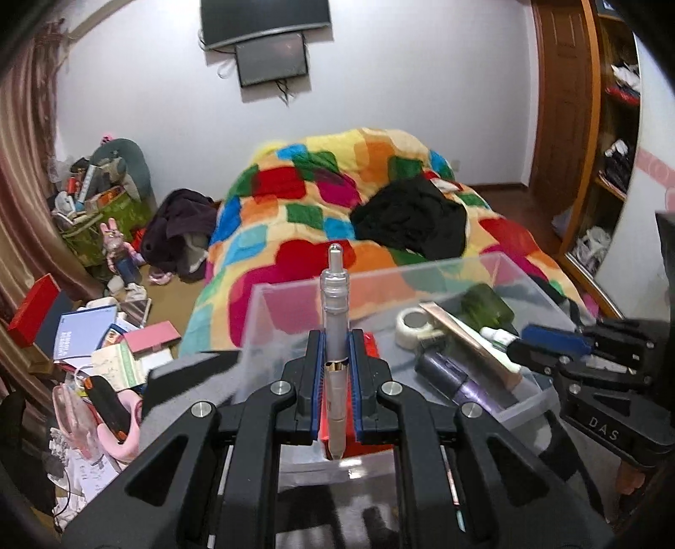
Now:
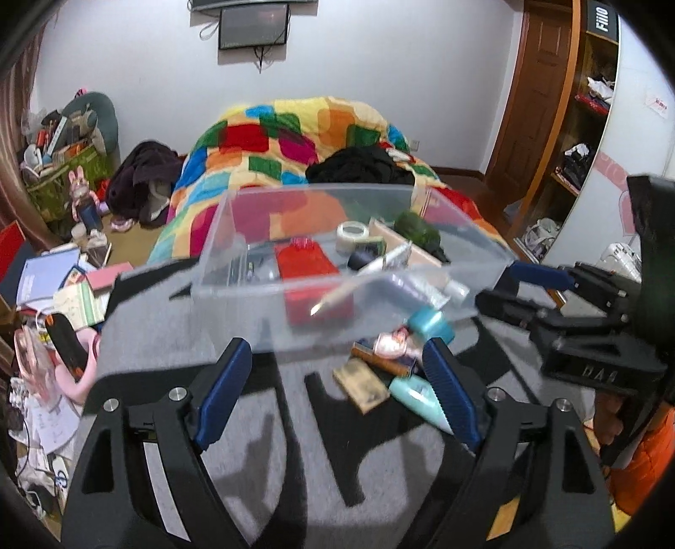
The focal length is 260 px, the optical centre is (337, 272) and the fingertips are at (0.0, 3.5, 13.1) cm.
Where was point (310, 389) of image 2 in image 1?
[368, 524]
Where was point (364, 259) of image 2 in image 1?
[436, 365]
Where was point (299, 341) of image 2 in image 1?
[357, 477]
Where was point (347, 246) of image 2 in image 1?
[410, 342]
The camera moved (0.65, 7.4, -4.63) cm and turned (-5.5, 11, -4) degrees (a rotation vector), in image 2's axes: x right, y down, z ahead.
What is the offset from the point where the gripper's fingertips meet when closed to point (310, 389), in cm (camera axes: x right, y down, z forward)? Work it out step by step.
In image 1: (368, 524)
Lens distortion: too large to triangulate
Depth ≈ 17.3 cm
Right of the camera ≈ -2.0 cm
Down from the camera ≈ 8.4 cm
Offset = (right, down, depth) − fingertips = (-2.0, 8.4, 17.3) − (0.0, 3.5, 13.1) = (-2.0, 4.9, 4.2) cm
Is that point where the fingertips would close? no
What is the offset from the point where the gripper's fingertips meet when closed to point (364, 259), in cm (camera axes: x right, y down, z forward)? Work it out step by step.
In image 1: (436, 365)
Lens distortion: too large to triangulate
Depth ≈ 25.3 cm
Right of the camera = (x − centre x) × depth / focal length = (364 − 337) × 25.3 / 260 = 2.6 cm
Down from the camera = (y − centre y) × depth / focal length = (259 − 272) × 25.3 / 260 = -1.3 cm
Offset = (right, down, depth) − fingertips = (2.6, -1.3, 25.3) − (0.0, 3.5, 13.1) = (2.6, -4.8, 12.2) cm
Is that point where the fingertips would close? no
